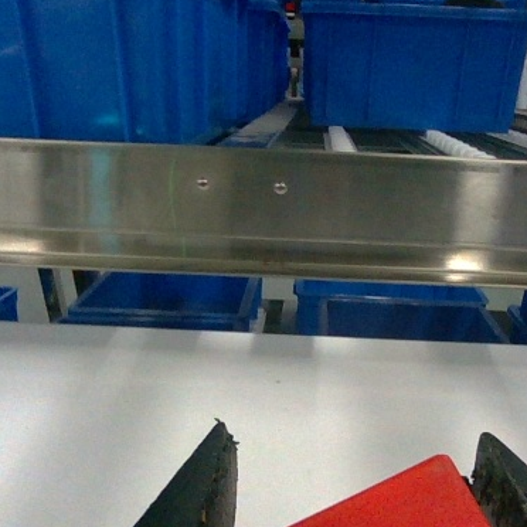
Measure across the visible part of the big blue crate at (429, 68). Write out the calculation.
True span ≈ 32.5 cm
Endpoints: (304, 61), (519, 73)
Span in pixels = √((519 − 304)² + (73 − 61)²) = 215 px
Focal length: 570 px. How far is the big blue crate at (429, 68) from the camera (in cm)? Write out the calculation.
Depth = focal length × true span / span in pixels = 570 × 32.5 / 215 = 86.2 cm
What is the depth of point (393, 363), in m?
0.499
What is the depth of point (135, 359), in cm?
48.9
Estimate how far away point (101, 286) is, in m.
1.220
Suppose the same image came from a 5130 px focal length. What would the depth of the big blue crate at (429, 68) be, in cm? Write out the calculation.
Depth = focal length × true span / span in pixels = 5130 × 32.5 / 215 = 775.5 cm
